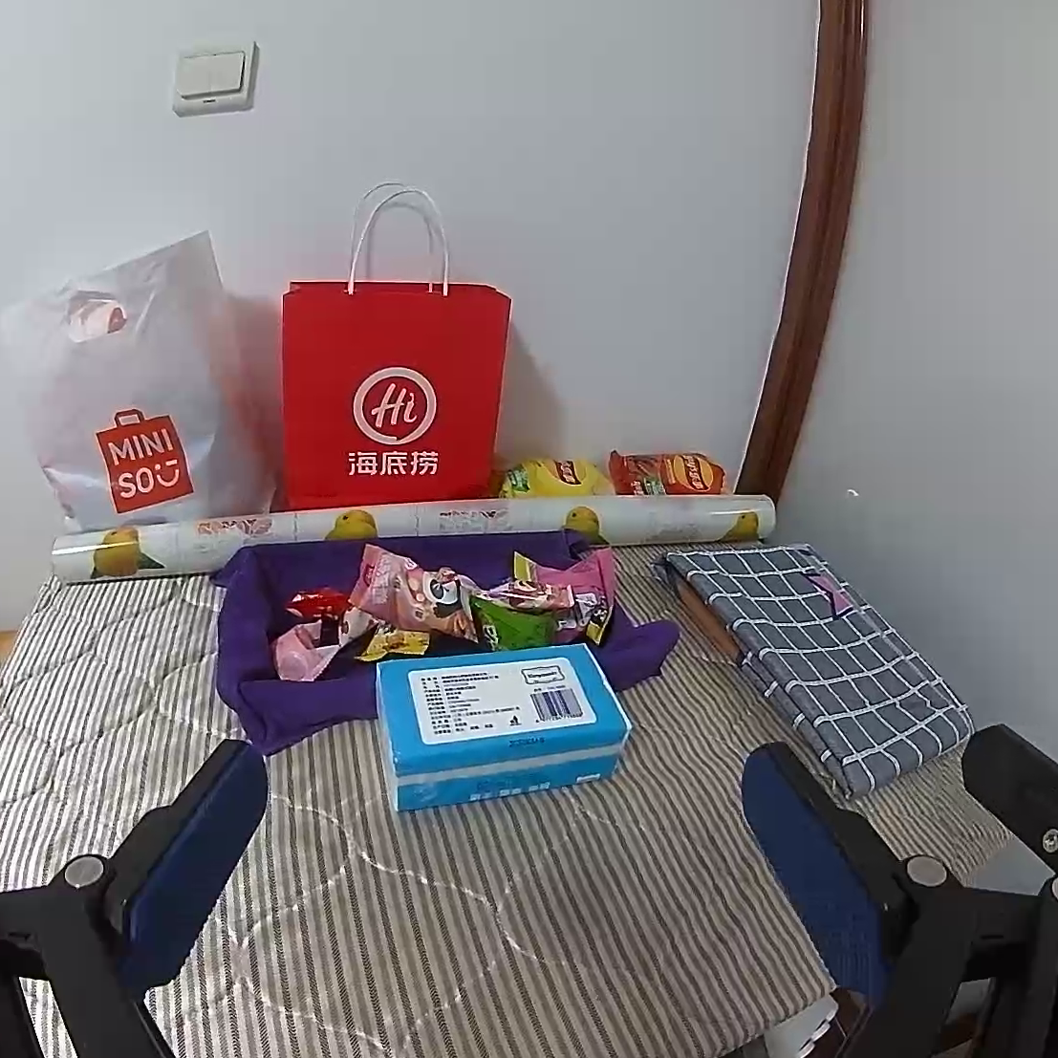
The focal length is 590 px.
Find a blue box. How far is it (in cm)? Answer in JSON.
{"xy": [516, 721], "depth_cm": 36.3}
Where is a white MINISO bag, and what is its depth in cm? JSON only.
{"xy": [134, 432], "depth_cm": 47.2}
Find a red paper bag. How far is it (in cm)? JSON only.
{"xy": [389, 372], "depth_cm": 54.5}
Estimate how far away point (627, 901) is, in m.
0.318
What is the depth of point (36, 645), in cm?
42.2
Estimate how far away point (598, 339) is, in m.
0.709
